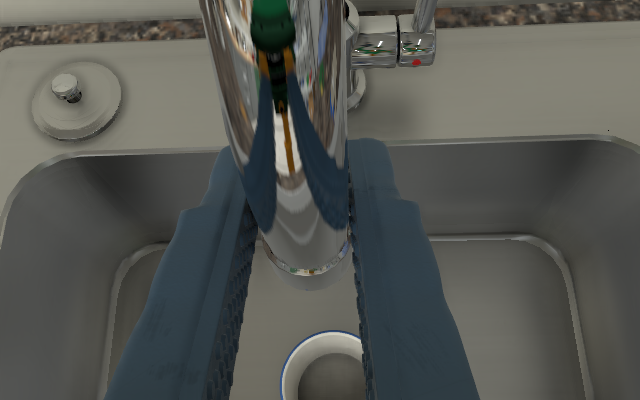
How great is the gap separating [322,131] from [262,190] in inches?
0.78

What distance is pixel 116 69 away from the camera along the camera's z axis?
1.482 ft

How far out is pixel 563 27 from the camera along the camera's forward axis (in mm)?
443

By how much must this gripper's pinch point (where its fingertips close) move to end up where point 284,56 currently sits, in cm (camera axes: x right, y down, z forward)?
(-0.1, -1.2, -8.0)

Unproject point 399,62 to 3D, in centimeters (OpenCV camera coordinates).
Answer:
(5.2, -9.0, 38.2)

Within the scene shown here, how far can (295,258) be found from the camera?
0.15 metres

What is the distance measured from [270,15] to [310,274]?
0.09 meters

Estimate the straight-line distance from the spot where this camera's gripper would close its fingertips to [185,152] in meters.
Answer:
0.28

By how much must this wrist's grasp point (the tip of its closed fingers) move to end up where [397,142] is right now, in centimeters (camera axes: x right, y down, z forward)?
(6.0, -3.2, 25.0)

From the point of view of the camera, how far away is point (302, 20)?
3.32 inches

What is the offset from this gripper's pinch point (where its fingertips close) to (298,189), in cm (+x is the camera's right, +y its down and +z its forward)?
(0.0, 0.7, -5.7)

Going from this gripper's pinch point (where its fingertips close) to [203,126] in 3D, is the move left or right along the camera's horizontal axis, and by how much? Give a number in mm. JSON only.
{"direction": "left", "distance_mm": 81}

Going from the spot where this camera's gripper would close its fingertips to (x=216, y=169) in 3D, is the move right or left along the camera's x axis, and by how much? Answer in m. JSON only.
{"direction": "left", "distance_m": 0.022}

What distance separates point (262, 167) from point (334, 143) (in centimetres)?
1.4

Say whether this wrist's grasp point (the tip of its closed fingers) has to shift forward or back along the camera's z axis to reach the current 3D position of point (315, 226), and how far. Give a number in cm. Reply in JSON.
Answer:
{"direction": "back", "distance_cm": 4.3}

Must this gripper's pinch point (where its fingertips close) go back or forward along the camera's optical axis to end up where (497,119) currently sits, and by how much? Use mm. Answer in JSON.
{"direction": "forward", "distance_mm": 251}

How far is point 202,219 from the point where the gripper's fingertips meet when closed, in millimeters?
49

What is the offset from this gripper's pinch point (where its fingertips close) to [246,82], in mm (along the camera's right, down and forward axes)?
(-7, -9, -76)

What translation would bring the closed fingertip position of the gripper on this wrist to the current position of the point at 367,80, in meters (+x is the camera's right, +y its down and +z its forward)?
(0.040, -0.080, 0.269)

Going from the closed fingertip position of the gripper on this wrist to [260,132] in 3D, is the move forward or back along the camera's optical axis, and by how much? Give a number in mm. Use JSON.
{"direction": "back", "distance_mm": 70}
